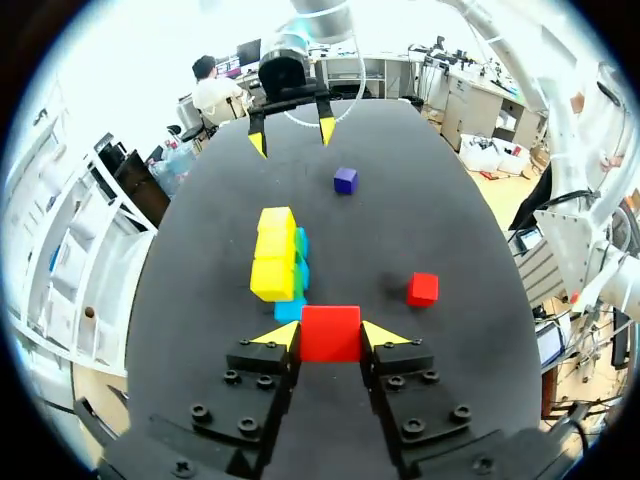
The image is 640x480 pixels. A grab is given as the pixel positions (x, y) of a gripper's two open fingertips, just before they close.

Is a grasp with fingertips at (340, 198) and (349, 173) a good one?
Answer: Yes

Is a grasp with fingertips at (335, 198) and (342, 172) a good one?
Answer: Yes

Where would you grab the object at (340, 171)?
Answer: [[332, 181], [361, 188]]

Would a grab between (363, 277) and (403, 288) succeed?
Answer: No

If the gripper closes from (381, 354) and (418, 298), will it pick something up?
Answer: No

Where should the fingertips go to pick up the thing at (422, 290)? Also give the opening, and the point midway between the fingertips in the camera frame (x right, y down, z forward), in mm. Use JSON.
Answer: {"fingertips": [[399, 290], [439, 296]], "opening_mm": 53, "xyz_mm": [111, 60, 239]}

